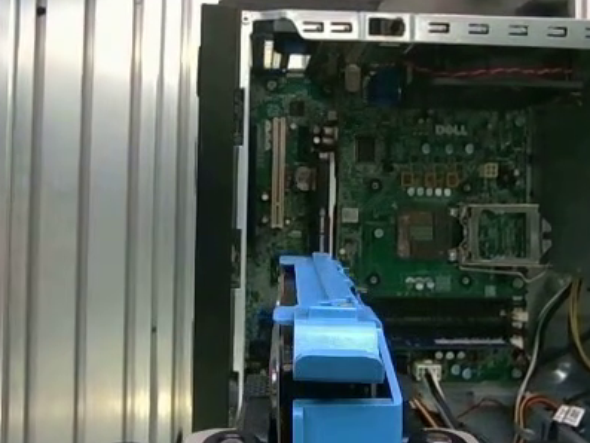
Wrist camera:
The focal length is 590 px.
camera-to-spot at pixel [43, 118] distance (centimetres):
47.4
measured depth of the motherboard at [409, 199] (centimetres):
47.3
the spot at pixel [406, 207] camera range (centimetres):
47.3
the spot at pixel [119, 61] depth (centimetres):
47.5
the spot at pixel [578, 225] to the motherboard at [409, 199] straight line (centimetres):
12.4
